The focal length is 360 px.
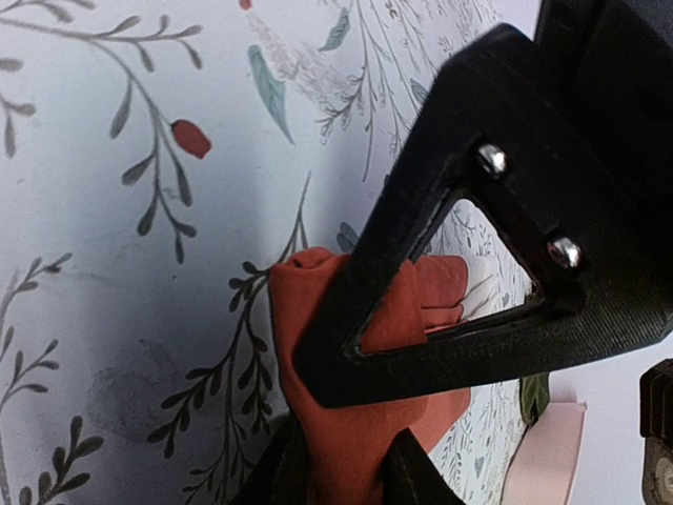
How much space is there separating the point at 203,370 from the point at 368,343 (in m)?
0.039

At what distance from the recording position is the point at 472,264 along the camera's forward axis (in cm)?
21.3

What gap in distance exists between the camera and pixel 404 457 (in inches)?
2.79

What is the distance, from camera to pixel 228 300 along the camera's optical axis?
0.083 metres

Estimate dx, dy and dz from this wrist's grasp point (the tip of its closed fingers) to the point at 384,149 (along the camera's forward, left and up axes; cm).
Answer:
(4.8, -1.7, 9.3)

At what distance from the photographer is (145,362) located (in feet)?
0.215

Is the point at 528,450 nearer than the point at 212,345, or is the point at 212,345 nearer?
the point at 212,345

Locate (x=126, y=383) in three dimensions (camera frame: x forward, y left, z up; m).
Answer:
(0.061, 0.044, -0.027)

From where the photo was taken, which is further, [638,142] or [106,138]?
[106,138]

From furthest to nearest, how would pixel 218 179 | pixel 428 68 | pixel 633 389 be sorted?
pixel 633 389 > pixel 428 68 > pixel 218 179

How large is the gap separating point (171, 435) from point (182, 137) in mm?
68

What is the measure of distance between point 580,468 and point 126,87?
0.757 m

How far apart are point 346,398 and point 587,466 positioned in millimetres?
678

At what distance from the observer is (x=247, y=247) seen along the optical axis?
8.9 cm

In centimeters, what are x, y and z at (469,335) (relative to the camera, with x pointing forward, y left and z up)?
(6.5, -2.5, -1.6)

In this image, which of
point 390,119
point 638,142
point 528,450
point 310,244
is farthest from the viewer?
point 528,450

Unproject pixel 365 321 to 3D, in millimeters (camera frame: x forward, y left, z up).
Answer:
(75, -6, -15)

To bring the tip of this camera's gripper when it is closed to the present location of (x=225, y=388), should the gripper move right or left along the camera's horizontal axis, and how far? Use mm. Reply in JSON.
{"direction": "left", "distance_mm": 29}

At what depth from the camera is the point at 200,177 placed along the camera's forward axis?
0.257 feet

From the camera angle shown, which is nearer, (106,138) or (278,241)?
(106,138)

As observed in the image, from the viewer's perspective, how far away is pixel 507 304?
0.961 ft

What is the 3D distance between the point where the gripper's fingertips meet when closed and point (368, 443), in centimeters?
1.5

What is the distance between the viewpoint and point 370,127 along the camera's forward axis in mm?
135

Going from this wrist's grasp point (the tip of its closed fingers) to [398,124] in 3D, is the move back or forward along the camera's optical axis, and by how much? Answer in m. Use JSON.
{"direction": "forward", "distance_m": 0.059}

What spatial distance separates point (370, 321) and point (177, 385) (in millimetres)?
46

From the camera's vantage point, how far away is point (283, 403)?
0.094 meters
